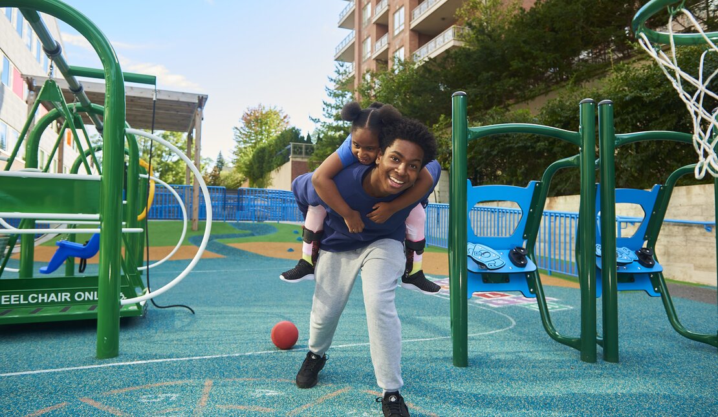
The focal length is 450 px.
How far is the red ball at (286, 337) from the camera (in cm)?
349.4
